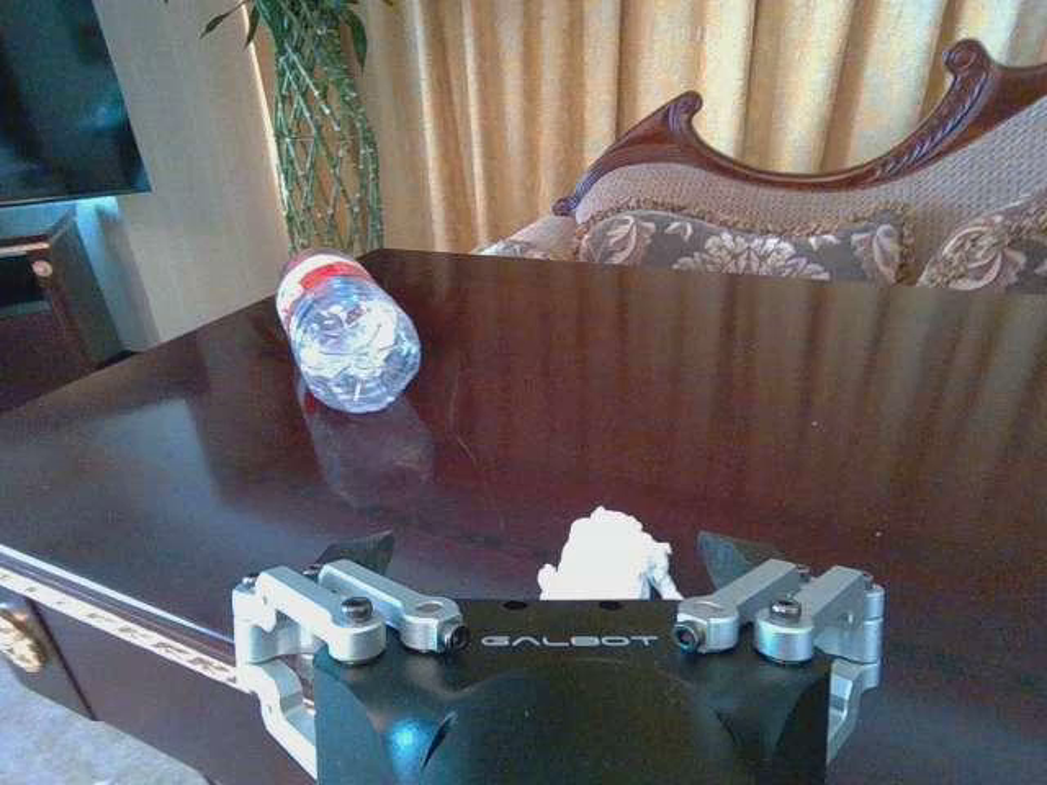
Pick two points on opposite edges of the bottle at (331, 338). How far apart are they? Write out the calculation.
Physical size ≈ 6.0 cm
Opposite edges: (300, 366), (383, 293)
Apparent size = √((383 − 300)² + (366 − 293)²) = 111 px
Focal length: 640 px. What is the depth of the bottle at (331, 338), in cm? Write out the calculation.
Depth = focal length × physical size ÷ apparent size = 640 × 6.0 ÷ 111 = 34.6 cm
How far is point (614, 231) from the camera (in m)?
1.44
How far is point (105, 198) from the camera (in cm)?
208.8
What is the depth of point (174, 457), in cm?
33.1
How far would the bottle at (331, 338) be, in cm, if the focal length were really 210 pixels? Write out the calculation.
Depth = focal length × physical size ÷ apparent size = 210 × 6.0 ÷ 111 = 11.4 cm
